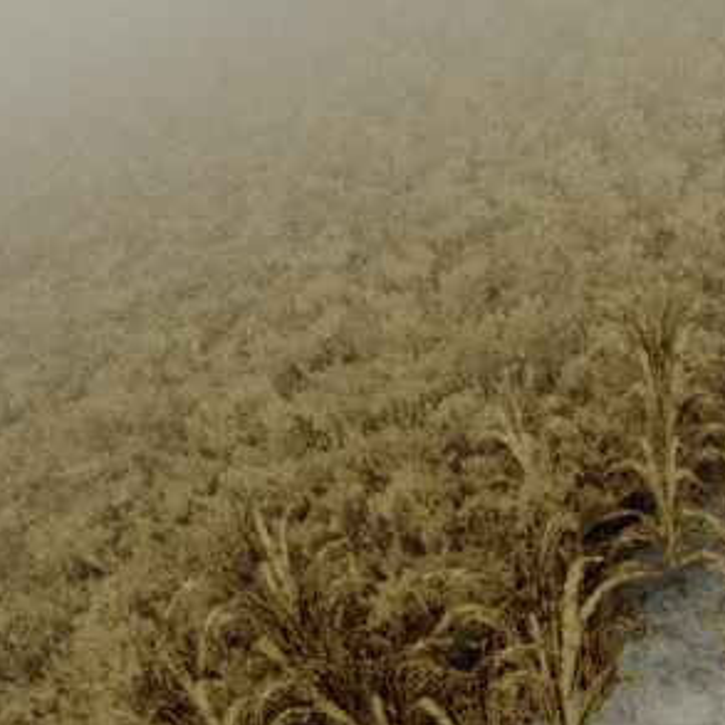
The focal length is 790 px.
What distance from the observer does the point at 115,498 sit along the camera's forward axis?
833 centimetres

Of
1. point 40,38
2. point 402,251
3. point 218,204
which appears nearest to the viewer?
point 402,251

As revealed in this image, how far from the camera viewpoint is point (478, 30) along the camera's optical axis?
793 inches

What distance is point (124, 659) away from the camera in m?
5.66

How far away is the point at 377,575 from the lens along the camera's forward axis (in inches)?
244

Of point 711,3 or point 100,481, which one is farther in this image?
point 711,3

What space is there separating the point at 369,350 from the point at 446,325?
916mm

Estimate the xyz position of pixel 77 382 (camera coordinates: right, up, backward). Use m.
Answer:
(-3.64, -0.34, -10.66)

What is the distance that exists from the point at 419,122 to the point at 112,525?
951 centimetres

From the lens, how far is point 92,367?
11.1m

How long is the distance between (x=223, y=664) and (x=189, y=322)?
6.29m

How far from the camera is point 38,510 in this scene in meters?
7.93

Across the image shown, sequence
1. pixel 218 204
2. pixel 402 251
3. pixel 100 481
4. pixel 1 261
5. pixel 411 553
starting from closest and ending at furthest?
1. pixel 411 553
2. pixel 100 481
3. pixel 402 251
4. pixel 218 204
5. pixel 1 261

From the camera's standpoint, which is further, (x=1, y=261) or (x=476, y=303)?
(x=1, y=261)

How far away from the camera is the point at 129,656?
5.54 metres

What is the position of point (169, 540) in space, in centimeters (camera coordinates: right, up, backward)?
(-165, -158, -686)

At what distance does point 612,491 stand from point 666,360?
1244 mm

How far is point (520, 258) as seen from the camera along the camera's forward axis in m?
8.37

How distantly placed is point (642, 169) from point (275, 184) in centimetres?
715

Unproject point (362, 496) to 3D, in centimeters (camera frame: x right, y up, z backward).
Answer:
(2, -118, -677)

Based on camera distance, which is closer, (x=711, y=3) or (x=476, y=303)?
(x=476, y=303)

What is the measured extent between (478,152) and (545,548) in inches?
404
